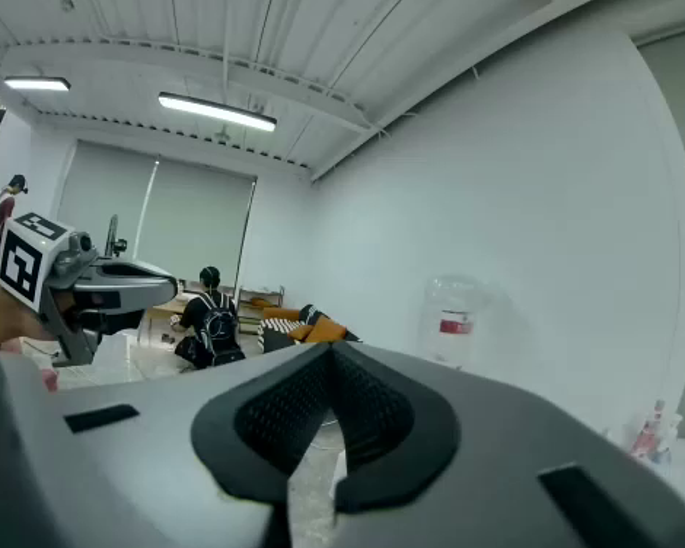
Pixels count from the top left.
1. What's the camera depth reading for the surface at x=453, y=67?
Around 3.1 ft.
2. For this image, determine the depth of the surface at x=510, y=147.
Around 2.8 ft.
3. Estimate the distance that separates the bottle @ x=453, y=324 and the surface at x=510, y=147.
Around 3.1 ft.
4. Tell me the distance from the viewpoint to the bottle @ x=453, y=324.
Around 3.0 ft.
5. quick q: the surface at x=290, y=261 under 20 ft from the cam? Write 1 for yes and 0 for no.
1
